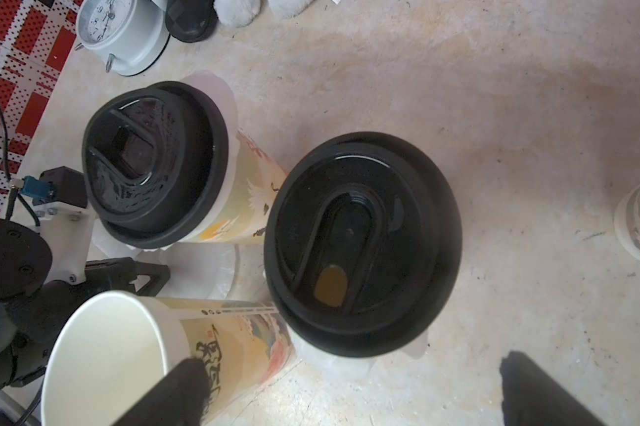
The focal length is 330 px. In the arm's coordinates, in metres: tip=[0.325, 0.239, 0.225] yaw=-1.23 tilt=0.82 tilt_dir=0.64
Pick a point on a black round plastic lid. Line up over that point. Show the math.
Black round plastic lid: pixel (154, 160)
Where the gripper would land: (379, 366)
Error right in the picture ≈ -0.115 m
Error up in the picture ≈ 0.089 m
Picture right, in the arm's axes = (cos(yaw), sin(yaw)) = (cos(-1.23), sin(-1.23)) = (0.334, -0.942)
Picture up, in the arm's axes = (-sin(yaw), cos(yaw)) = (0.942, 0.334)
Move = error right × picture right + error up × picture up = -0.115 × (0.334, -0.942) + 0.089 × (0.942, 0.334) = (0.045, 0.138) m
New position = tip + move = (0.325, 0.239) + (0.045, 0.138) = (0.370, 0.377) m
Distance to move = √(0.045² + 0.138²) = 0.145 m
Lined up already (within 0.02 m)? 0.145 ≥ 0.02, so no
